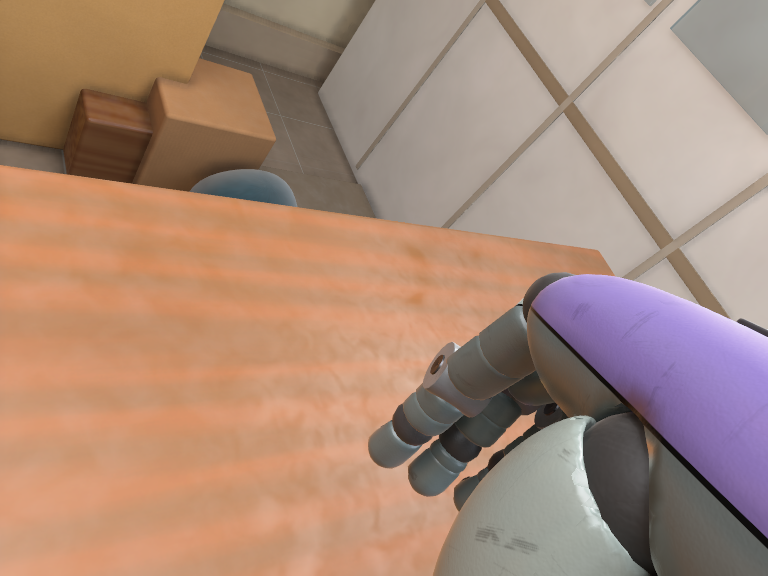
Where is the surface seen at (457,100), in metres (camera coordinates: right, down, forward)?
(0.271, -0.691, 2.136)

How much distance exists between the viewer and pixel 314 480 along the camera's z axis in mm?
502

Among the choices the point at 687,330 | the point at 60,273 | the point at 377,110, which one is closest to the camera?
the point at 687,330

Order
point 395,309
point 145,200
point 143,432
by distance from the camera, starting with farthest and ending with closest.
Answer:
point 395,309 → point 145,200 → point 143,432

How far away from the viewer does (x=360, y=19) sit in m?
2.783

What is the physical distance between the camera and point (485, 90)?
2037mm

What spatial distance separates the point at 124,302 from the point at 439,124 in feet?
6.132

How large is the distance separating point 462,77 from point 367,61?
1.973 ft

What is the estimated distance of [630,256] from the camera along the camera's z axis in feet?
5.325

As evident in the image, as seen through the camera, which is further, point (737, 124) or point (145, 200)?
point (737, 124)

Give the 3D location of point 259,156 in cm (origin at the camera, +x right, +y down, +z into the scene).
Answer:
(-39.8, -42.0, 185.1)

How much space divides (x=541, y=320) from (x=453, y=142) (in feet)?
6.940

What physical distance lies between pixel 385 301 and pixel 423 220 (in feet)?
5.207

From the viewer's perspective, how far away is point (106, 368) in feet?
1.494

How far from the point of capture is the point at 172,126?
5.351ft

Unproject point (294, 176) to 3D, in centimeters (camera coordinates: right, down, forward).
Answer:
(-35.5, -44.2, 230.0)

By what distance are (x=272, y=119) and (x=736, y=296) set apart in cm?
187.8

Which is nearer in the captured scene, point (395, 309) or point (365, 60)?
point (395, 309)

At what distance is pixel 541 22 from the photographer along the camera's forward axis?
1869 millimetres

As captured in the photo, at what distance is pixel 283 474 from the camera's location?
1.603 feet

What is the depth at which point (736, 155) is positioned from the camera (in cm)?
142.8

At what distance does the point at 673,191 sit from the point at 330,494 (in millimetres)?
1389

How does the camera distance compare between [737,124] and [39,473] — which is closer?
[39,473]
